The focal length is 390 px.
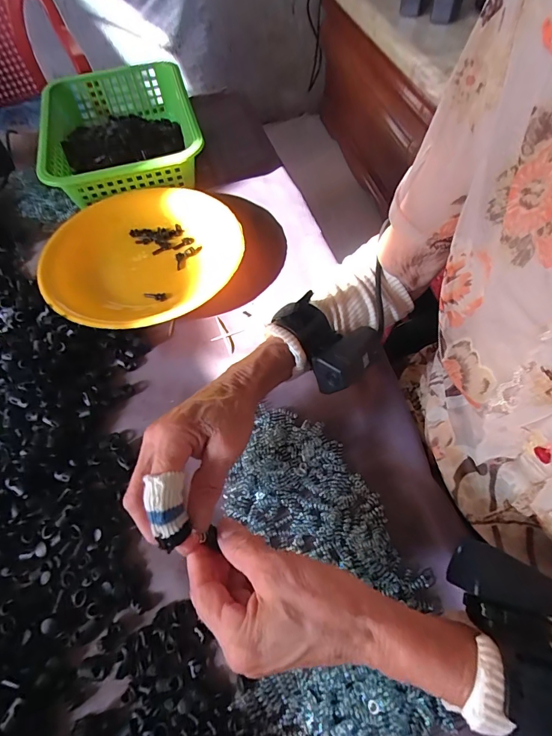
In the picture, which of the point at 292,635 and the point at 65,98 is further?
the point at 65,98

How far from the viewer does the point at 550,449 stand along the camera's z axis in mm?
236

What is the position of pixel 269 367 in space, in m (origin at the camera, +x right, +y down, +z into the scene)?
(-0.005, -0.001, 0.315)

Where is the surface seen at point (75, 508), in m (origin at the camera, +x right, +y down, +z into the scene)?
(-0.175, 0.123, 0.350)

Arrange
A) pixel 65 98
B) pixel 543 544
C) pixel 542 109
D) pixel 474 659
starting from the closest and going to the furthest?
1. pixel 542 109
2. pixel 474 659
3. pixel 543 544
4. pixel 65 98

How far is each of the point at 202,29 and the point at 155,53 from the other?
18.3 cm

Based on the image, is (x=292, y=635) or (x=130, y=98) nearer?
(x=292, y=635)

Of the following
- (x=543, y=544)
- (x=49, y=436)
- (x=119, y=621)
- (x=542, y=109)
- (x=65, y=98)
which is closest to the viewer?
(x=542, y=109)

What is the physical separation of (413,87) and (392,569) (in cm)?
99.2

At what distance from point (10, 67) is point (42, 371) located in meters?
1.143

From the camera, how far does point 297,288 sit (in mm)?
496

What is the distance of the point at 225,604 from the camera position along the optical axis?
0.228m

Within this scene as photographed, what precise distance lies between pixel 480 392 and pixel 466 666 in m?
0.156

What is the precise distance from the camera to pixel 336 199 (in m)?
1.594

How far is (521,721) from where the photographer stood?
0.625ft

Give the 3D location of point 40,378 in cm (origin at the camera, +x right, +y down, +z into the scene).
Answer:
(-24.3, 1.0, 41.0)

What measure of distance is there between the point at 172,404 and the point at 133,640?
20.3cm

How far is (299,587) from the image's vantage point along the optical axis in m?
0.217

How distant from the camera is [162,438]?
9.88 inches

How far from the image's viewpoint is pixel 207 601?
0.762ft

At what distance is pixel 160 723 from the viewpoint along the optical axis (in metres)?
0.280

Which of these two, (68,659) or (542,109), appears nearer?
(542,109)

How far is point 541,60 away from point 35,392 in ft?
1.482
